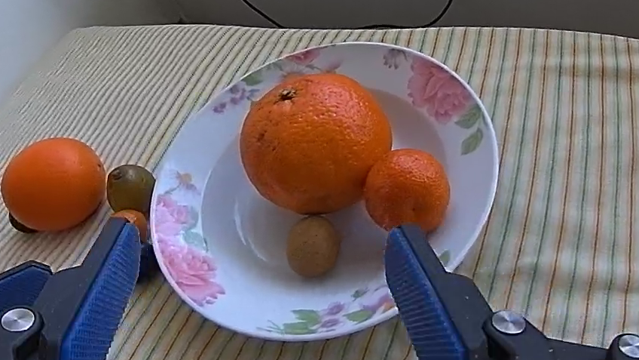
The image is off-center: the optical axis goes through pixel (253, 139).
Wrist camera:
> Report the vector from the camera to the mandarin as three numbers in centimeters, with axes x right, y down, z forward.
(6.0, 3.1, 17.7)
